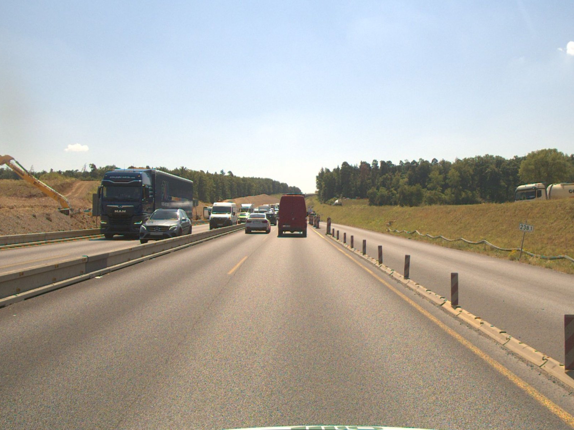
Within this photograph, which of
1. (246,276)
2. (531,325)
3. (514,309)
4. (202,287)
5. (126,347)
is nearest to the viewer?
(126,347)

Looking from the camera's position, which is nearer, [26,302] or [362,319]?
[362,319]

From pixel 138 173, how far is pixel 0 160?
45.2 m

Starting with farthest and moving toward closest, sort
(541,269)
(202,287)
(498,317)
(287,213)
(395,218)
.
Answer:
(395,218)
(287,213)
(541,269)
(202,287)
(498,317)

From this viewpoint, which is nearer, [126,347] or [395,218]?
[126,347]

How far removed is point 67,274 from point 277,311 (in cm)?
537

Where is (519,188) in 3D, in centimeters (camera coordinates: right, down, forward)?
(2475, -266, 6088)

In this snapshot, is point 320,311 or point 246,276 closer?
point 320,311

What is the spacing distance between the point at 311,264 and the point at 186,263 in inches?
149

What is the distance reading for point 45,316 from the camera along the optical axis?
870 centimetres

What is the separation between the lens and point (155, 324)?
26.4 feet

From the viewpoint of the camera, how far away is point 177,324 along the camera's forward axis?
7.99m

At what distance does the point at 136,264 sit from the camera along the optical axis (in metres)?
17.1

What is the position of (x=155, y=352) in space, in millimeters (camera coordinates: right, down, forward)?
(-1445, 1446, 6443)

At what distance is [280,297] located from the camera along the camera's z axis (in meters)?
10.7

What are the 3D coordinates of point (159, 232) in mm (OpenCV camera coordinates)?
(-6091, 770, 27957)

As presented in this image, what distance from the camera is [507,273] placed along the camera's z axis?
607 inches

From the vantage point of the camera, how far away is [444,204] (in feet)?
199

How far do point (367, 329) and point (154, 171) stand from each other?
30364 mm

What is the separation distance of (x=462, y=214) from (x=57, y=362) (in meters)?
41.8

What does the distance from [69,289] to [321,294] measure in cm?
497

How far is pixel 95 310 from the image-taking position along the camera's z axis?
29.6ft

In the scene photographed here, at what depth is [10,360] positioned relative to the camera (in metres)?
6.09
